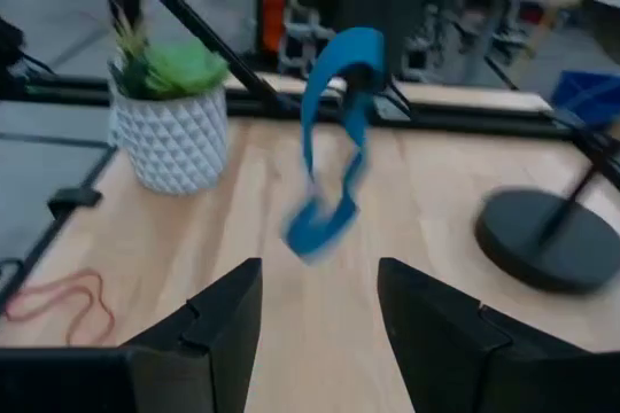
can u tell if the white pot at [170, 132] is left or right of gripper left
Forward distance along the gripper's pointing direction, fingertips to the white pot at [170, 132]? 0.320 meters
